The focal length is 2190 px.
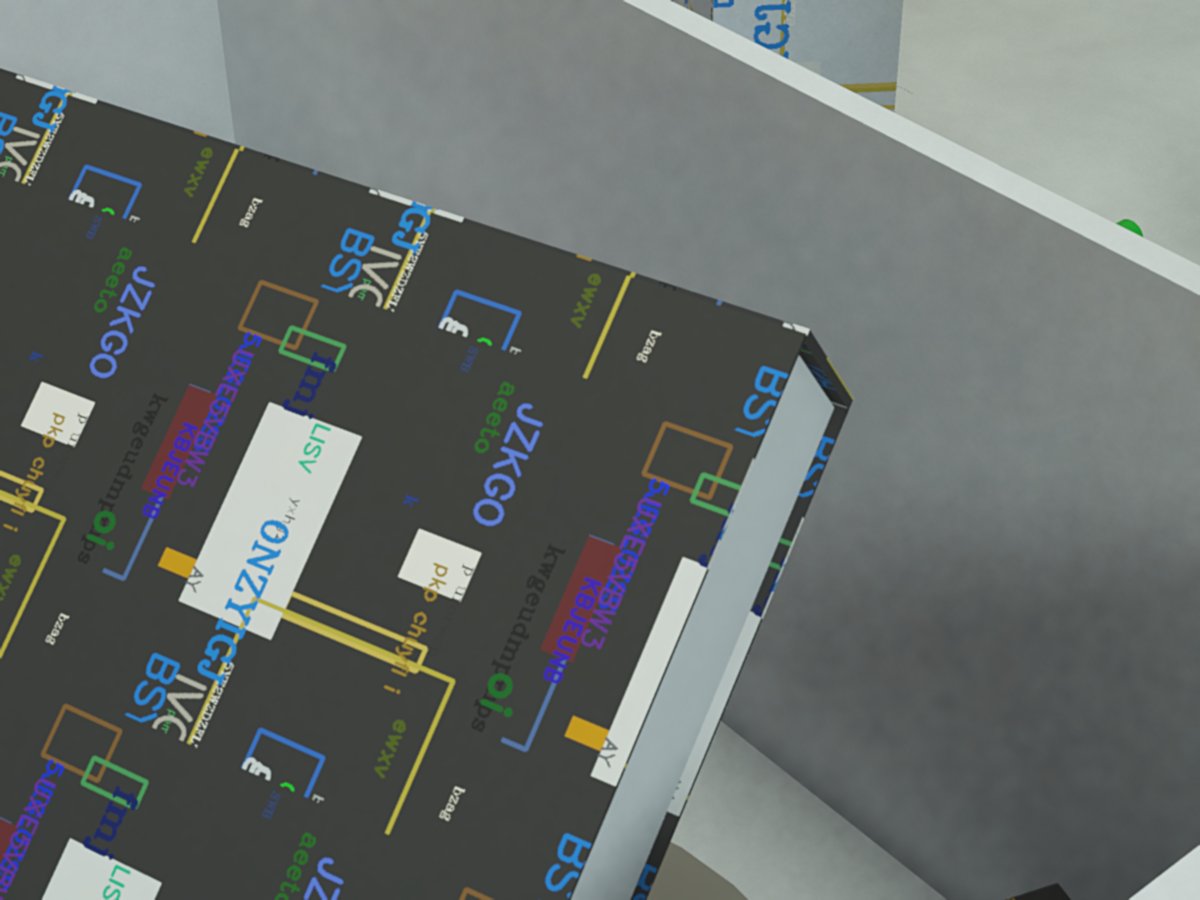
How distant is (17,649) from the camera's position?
32.3 centimetres

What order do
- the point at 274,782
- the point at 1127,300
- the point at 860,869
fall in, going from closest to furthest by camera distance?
1. the point at 274,782
2. the point at 1127,300
3. the point at 860,869

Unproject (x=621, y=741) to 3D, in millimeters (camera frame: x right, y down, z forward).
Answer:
(3, 39, 292)

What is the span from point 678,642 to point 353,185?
0.088 m

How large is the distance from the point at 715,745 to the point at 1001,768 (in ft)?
0.286

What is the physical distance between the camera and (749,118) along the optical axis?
0.406 m

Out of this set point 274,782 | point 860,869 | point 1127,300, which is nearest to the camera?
point 274,782

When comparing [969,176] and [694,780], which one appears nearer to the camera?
[694,780]

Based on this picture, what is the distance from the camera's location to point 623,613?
0.297m

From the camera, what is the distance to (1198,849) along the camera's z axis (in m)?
0.247

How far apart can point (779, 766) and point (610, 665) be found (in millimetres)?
203

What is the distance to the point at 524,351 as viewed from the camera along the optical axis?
31.2 centimetres

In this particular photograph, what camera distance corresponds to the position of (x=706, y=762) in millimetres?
491

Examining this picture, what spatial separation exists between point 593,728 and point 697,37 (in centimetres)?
16.3

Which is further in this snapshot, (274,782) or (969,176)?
(969,176)

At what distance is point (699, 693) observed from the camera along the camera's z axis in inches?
12.45

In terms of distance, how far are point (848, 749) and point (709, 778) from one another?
0.037m

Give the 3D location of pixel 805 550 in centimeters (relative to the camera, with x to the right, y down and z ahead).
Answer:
(4.2, 2.1, 44.8)

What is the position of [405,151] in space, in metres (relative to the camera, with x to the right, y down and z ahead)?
(-0.045, -0.069, 0.510)

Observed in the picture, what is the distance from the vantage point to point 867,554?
432 millimetres

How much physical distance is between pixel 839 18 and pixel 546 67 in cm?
6.5

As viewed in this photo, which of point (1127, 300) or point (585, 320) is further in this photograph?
point (1127, 300)

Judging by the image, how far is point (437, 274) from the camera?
32.0cm
